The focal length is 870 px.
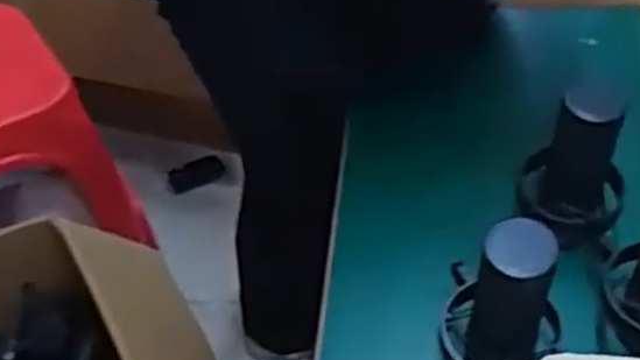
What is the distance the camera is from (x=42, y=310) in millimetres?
1291

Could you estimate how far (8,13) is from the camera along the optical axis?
141.4cm

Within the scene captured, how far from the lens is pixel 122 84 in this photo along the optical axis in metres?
1.728

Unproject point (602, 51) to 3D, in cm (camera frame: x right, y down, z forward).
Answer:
(34.2, -15.6, 102.9)

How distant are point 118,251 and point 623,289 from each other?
2.900 ft

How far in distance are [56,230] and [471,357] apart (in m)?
0.814

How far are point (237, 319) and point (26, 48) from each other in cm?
58.7

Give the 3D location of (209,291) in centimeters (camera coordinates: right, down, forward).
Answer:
(-20.9, 21.9, 174.9)

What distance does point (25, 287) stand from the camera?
4.341 ft

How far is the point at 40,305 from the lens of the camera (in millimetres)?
1296

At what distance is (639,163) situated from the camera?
1089mm

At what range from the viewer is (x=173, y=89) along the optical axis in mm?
1694

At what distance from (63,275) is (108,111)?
0.579 meters

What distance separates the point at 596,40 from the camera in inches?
40.07

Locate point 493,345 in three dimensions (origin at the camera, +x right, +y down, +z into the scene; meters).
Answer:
(0.136, 0.130, 0.670)

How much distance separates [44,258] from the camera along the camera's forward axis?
4.361ft

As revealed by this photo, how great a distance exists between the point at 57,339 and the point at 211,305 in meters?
0.453
